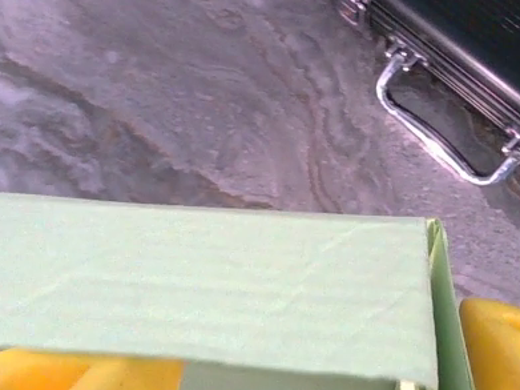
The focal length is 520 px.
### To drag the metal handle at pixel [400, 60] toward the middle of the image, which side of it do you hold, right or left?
Left.

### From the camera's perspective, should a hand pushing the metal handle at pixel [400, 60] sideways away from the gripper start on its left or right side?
Left.

